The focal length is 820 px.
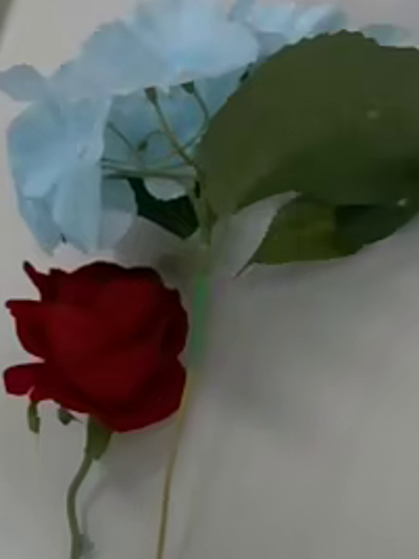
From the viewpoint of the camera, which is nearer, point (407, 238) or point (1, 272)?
point (407, 238)

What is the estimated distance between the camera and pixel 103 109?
0.984 feet

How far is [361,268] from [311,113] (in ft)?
0.230

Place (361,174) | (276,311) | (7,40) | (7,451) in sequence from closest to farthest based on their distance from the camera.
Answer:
(361,174), (276,311), (7,451), (7,40)

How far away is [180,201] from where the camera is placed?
0.356 m

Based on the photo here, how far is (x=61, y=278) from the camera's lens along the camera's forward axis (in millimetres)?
387

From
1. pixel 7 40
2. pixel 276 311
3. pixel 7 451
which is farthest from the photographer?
pixel 7 40

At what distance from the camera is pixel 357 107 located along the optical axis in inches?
11.56

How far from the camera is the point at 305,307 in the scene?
0.351 meters

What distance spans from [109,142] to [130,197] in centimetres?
3.4

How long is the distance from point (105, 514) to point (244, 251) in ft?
0.485

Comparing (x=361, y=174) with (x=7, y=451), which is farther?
(x=7, y=451)

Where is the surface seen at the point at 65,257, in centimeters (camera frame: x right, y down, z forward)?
(-8.4, -1.2, 48.6)

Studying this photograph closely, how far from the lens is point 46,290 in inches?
15.27

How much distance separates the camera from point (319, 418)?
1.081 feet

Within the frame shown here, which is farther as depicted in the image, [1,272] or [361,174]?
[1,272]

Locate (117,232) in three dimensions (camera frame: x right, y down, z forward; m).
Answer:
(-0.039, -0.019, 0.350)

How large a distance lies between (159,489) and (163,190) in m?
0.138

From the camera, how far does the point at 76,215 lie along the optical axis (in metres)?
0.312

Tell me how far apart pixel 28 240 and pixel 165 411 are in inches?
7.43

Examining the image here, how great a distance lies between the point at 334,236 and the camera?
337mm

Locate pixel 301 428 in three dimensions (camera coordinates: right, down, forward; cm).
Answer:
(3.8, 6.1, 33.5)

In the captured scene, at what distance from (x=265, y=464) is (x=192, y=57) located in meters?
0.161
